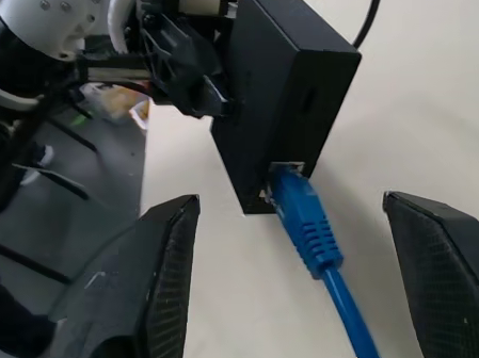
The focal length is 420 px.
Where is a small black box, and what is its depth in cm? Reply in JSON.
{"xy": [289, 65], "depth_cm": 11.2}
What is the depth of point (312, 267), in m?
0.10
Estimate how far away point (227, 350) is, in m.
0.23
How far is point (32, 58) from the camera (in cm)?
26.0
